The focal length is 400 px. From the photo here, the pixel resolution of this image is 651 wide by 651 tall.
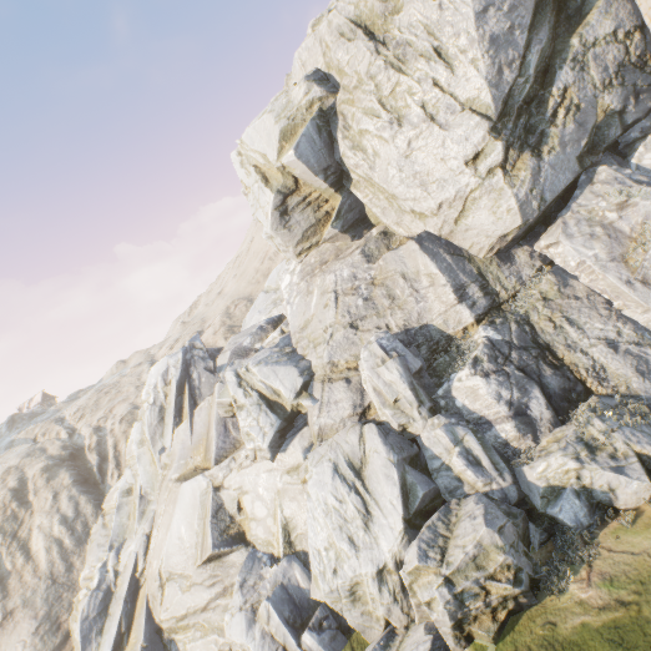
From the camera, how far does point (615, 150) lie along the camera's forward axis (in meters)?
16.7

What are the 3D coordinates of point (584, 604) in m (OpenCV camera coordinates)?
(6.34, 6.83, 9.30)

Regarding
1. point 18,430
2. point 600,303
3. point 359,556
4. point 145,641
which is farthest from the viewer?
point 18,430

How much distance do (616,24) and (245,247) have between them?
59.8 metres

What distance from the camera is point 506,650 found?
9655 millimetres

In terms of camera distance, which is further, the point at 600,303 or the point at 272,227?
the point at 272,227

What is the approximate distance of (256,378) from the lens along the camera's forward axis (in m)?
20.3

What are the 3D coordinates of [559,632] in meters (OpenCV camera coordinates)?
(5.61, 7.37, 9.15)

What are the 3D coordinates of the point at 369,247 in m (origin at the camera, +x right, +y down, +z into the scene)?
(2.37, -4.08, 20.85)

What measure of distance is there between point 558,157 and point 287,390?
15.4 meters

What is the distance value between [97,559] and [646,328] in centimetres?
2965

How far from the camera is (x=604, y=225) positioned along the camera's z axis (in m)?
15.1

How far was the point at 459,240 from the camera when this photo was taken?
710 inches

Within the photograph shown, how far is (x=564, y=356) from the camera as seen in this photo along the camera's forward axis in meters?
14.6

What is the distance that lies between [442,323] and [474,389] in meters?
3.34

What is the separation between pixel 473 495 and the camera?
12.3 meters

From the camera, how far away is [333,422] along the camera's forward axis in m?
17.5

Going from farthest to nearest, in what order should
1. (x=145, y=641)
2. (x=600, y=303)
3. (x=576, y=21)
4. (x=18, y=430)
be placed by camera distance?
1. (x=18, y=430)
2. (x=145, y=641)
3. (x=576, y=21)
4. (x=600, y=303)

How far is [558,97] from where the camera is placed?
1537 centimetres

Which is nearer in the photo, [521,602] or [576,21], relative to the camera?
[521,602]

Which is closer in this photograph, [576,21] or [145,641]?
[576,21]

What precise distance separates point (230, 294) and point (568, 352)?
45.6 metres

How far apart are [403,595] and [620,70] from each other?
839 inches
